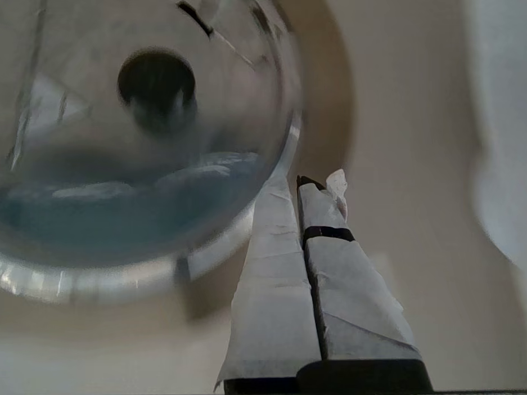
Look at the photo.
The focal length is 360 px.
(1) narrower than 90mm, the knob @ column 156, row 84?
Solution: Yes
